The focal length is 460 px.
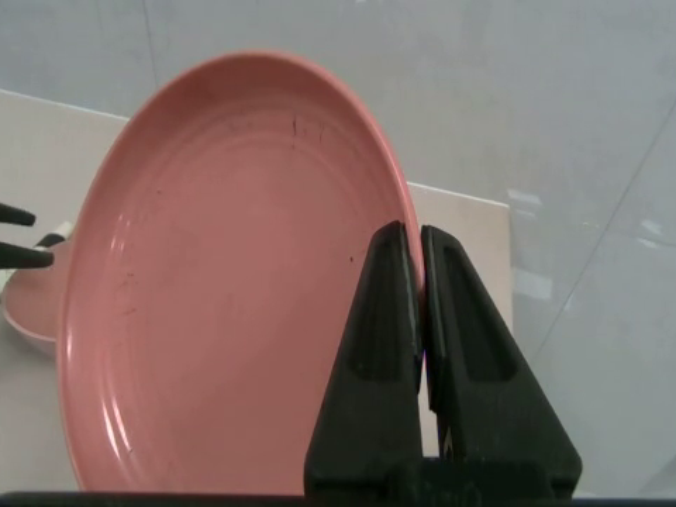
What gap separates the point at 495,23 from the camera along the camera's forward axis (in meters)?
0.565

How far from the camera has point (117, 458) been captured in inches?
6.97

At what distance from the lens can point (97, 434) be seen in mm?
180

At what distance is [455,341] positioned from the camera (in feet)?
0.274

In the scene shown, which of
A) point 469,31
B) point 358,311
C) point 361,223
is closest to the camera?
point 358,311

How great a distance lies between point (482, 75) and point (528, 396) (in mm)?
618

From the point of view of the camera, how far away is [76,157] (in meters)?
0.771

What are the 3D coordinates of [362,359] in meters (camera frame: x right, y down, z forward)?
(0.005, 0.019, 0.082)

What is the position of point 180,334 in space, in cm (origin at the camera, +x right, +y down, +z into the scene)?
(-6.0, 3.1, 18.3)

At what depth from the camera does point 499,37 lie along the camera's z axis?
0.573m

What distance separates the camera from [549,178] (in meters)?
0.659

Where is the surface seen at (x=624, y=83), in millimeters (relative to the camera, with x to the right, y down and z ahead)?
(368, -218, 556)

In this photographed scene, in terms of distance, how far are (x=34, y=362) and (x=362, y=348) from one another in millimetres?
496

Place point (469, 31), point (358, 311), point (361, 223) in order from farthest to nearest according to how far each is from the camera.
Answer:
1. point (469, 31)
2. point (361, 223)
3. point (358, 311)

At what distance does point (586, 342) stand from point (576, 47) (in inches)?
20.87

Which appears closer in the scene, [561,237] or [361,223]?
[361,223]

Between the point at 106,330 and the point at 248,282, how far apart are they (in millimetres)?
67

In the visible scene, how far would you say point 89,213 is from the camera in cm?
18.7

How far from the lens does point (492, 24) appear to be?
1.860 feet

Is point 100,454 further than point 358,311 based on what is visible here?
Yes

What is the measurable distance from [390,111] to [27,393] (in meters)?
0.545

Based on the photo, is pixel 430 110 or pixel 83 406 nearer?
pixel 83 406

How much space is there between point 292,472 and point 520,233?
0.670 m
